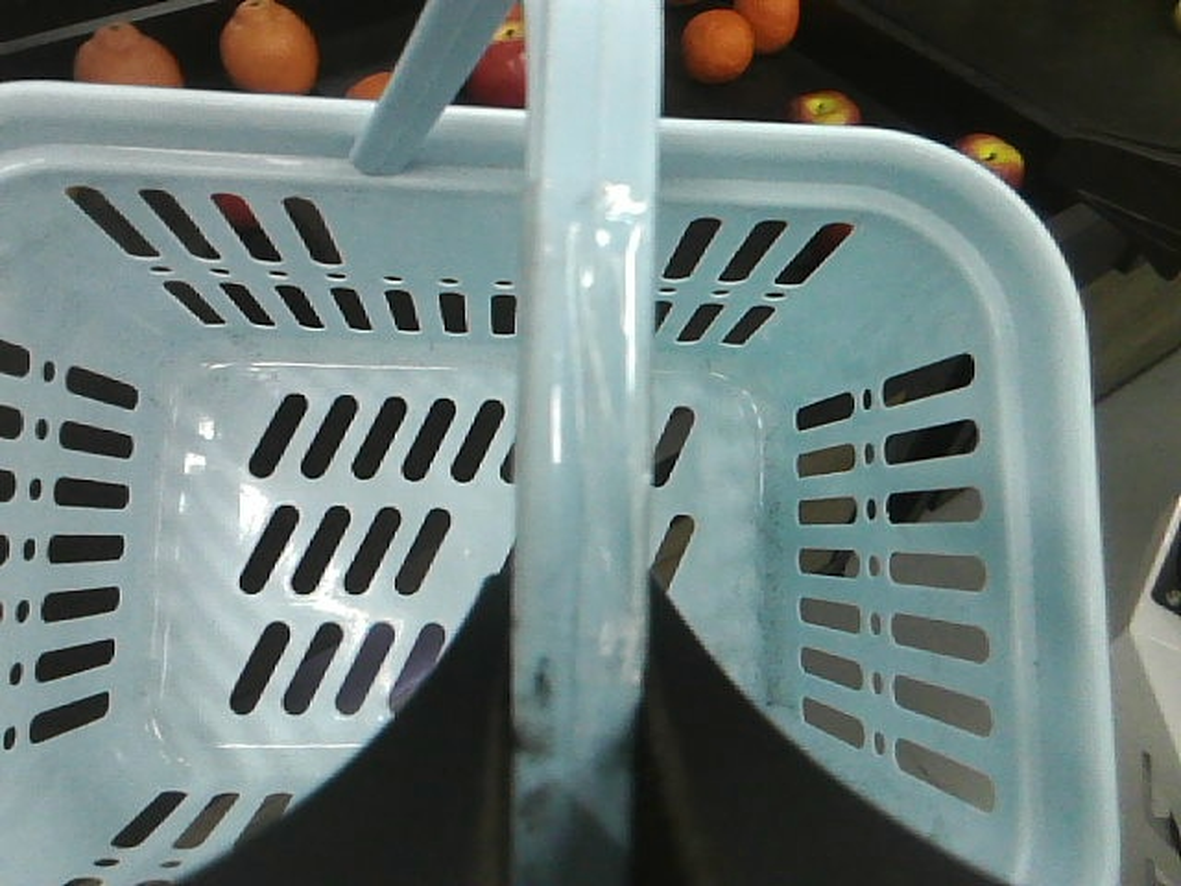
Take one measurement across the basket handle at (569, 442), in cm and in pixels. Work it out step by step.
Actual size ~ 1.4 cm
Edges: (517, 441), (652, 444)
Apparent size = sqrt((652 - 517)**2 + (444 - 441)**2) = 135 px
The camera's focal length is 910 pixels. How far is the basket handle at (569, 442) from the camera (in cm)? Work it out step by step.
Depth = focal length * actual size / apparent size = 910 * 1.4 / 135 = 9.4 cm
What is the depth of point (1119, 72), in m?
1.02
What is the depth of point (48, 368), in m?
0.26
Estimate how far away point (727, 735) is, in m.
0.08
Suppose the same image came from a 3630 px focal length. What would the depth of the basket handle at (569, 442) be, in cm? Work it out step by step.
Depth = focal length * actual size / apparent size = 3630 * 1.4 / 135 = 37.6 cm
